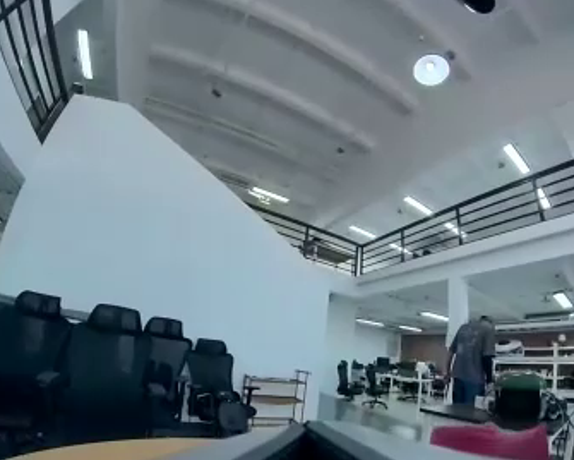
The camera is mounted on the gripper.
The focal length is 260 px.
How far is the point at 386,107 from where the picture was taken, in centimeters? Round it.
429 cm
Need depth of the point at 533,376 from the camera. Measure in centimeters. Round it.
83 cm
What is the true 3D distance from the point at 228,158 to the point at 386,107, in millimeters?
3146 mm
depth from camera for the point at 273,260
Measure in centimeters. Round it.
300 cm
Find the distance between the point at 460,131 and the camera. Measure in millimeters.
3664 mm
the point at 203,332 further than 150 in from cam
No
